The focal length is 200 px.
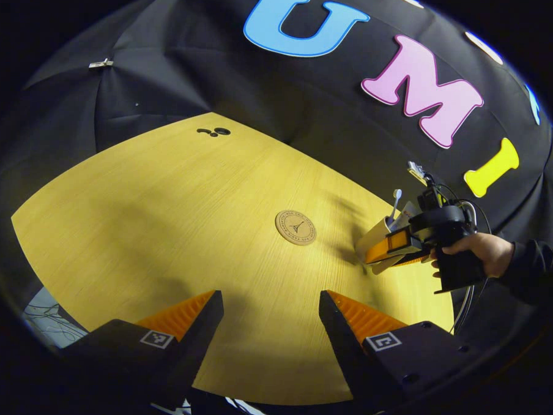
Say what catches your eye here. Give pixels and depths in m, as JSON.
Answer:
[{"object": "cup", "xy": [377, 229], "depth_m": 0.377}, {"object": "coaster", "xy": [296, 227], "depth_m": 0.392}]

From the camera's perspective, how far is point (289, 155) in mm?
618

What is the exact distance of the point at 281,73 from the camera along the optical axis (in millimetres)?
463

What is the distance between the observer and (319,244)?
0.385 metres

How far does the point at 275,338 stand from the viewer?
21.5 centimetres

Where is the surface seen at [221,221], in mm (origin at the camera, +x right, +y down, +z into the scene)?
(-96, 28, 328)

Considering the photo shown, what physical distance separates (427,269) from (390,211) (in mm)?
285

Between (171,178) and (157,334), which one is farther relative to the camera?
(171,178)

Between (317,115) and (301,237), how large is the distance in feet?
1.436

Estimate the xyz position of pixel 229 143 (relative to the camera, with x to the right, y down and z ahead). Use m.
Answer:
(-0.136, -0.209, 0.525)

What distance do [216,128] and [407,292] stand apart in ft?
2.540

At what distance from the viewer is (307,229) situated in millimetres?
400

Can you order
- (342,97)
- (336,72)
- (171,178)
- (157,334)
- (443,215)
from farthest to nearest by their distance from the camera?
(342,97) → (336,72) → (171,178) → (443,215) → (157,334)

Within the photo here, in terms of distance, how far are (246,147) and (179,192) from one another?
0.931 feet

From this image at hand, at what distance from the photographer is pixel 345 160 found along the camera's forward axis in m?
0.631

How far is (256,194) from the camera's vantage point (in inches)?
16.39

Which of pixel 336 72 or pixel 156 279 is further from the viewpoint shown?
pixel 336 72

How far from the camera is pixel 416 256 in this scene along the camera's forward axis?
0.275m
